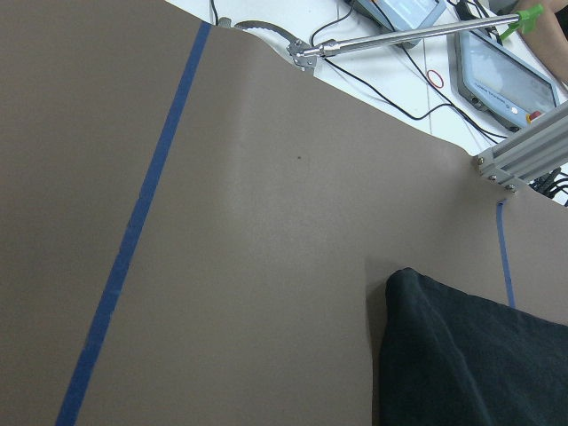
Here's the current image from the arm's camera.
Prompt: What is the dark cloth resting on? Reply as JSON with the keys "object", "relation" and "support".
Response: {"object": "dark cloth", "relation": "on", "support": "brown tabletop"}

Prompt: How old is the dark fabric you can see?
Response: Can't tell from the photo.

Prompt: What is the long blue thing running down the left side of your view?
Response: It is a strip of blue tape on the brown surface.

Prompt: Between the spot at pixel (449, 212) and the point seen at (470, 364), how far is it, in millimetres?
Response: 167

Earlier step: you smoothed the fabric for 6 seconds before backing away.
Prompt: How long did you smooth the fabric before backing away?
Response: 6 seconds

